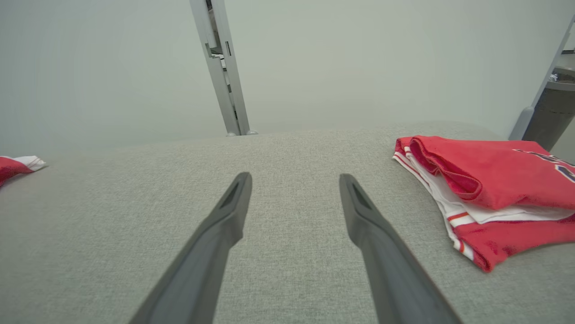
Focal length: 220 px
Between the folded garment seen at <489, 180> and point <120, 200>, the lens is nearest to the folded garment seen at <489, 180>.
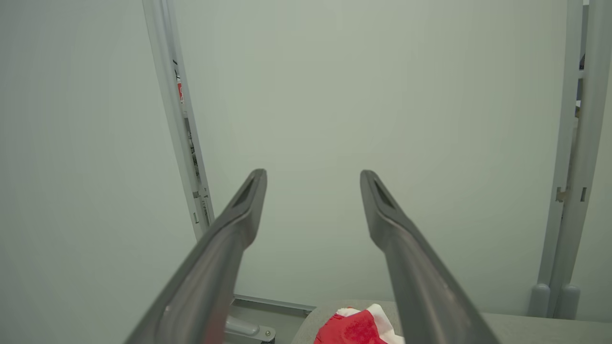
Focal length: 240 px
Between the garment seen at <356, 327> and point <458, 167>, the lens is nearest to the garment seen at <356, 327>.
